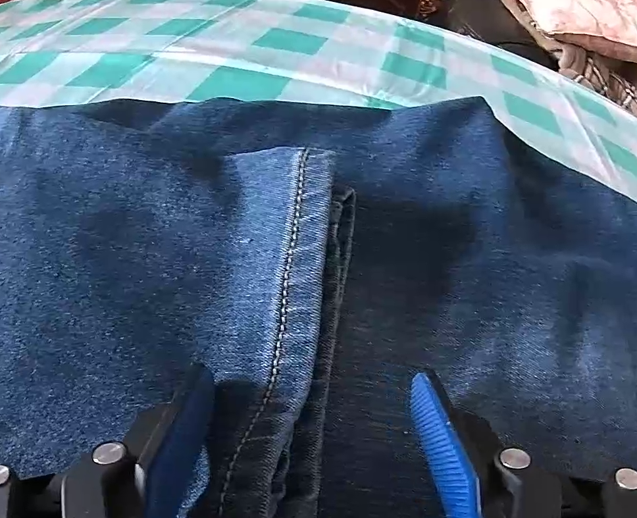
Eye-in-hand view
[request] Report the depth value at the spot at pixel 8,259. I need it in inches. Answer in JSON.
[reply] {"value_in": 5}
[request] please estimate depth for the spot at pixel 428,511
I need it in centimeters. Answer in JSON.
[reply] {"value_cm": 10}
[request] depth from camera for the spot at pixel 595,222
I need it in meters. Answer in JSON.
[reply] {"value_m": 0.20}
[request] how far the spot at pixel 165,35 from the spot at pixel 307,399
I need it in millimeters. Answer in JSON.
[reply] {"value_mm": 364}
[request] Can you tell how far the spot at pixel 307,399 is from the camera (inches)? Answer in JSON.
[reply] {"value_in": 5}
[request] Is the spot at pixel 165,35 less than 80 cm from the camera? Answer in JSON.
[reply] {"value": true}
